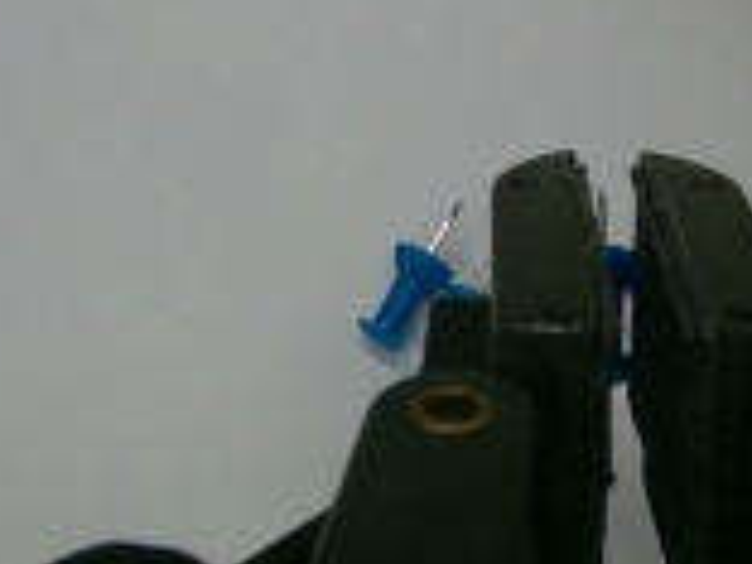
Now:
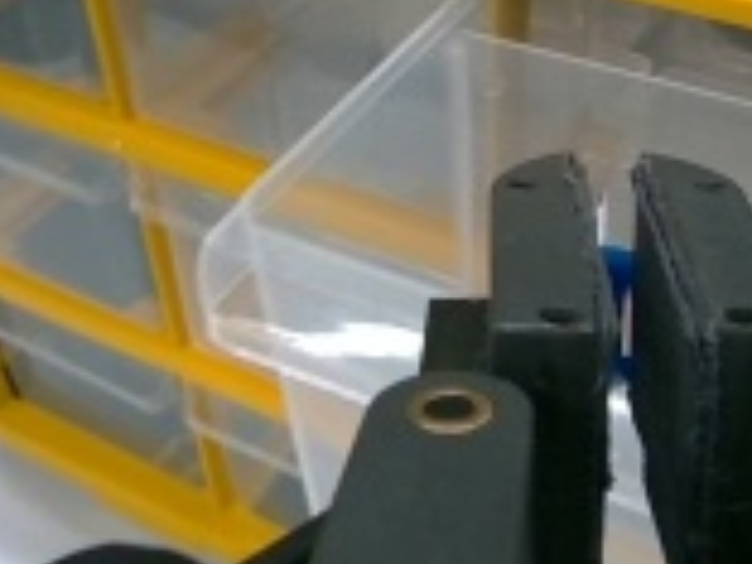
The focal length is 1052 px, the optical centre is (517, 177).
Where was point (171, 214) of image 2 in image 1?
out of view
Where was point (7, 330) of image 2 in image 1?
out of view
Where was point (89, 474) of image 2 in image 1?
out of view
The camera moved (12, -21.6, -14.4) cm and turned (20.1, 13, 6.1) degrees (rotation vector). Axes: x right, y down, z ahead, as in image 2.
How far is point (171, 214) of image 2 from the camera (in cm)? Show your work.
Same point in image 1: out of view, so can't triangulate
Depth by eye ~ 30.8 cm
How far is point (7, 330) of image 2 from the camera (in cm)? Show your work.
Same point in image 1: out of view, so can't triangulate
Depth by eye ~ 40.2 cm
